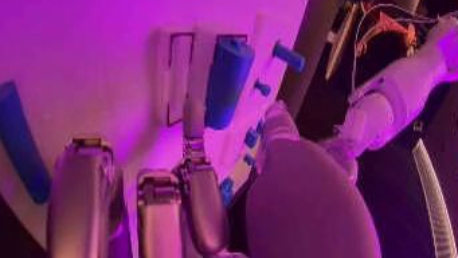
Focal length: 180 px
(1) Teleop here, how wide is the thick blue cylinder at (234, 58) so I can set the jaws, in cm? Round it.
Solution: Somewhere near 3 centimetres.
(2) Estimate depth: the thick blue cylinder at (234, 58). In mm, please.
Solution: About 123 millimetres from the camera.
